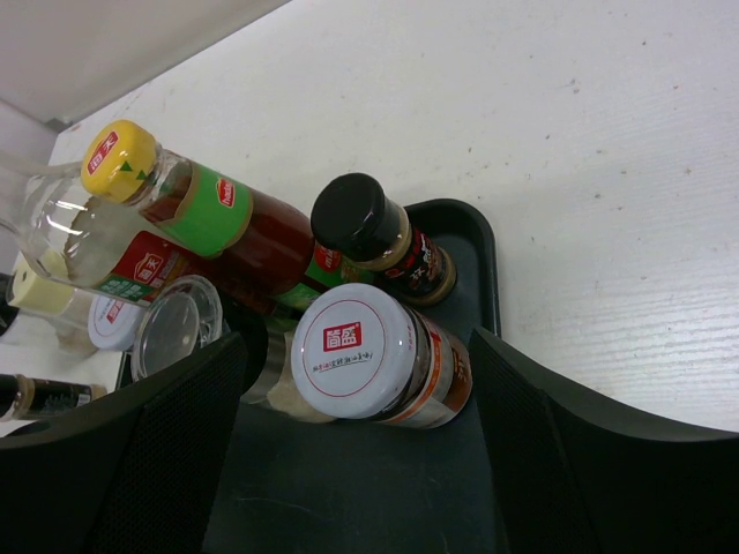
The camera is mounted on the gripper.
Operator: Next: depth of the surface at (x=634, y=305) minus depth of the surface at (x=307, y=392). [inches]
Robot: Approximately 1.3 inches.
Operator: Next: depth of the surface at (x=97, y=109) minus depth of the surface at (x=280, y=111). [inches]
Robot: Approximately 11.3 inches.
Operator: Next: depth of the surface at (x=288, y=96) minus depth of the surface at (x=631, y=202). [inches]
Robot: Approximately 7.7 inches.
Operator: Can you tell how far the surface at (x=247, y=129) is from the camera (inches)?
Robot: Around 18.4 inches.
Operator: how far between the surface at (x=307, y=392) and the surface at (x=247, y=129)
[inches]
Robot: Straight line: 13.7 inches.
